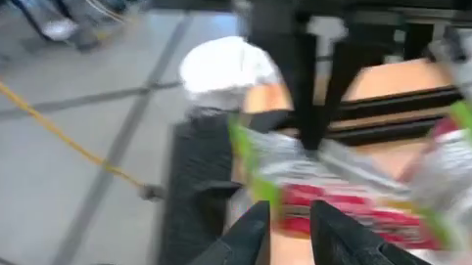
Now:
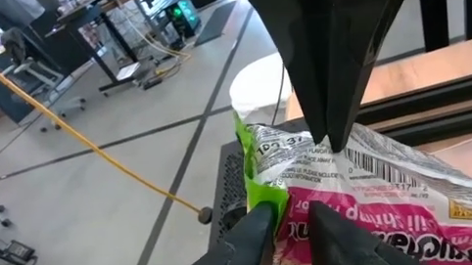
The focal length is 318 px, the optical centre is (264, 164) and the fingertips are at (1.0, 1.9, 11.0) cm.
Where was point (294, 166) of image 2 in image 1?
[284, 167]
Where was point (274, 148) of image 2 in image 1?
[267, 150]
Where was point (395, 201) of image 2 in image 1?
[348, 194]
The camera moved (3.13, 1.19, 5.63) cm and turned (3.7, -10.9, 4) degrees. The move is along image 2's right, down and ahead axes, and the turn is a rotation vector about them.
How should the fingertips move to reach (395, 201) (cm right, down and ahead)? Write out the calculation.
Same point in image 1: (348, 194)
Lens distortion: too large to triangulate
Depth by eye ≈ 11.5 cm
Right of the camera = (x - centre x) * depth / focal length = (395 - 264) * 11.5 / 318 = 4.7 cm
Down from the camera = (y - centre y) * depth / focal length = (201 - 164) * 11.5 / 318 = 1.3 cm
Offset = (right, down, depth) - fingertips = (4.7, 1.3, 11.5) - (1.0, 1.9, 11.0) = (3.7, -0.6, 0.5) cm
Between the fingers? maybe
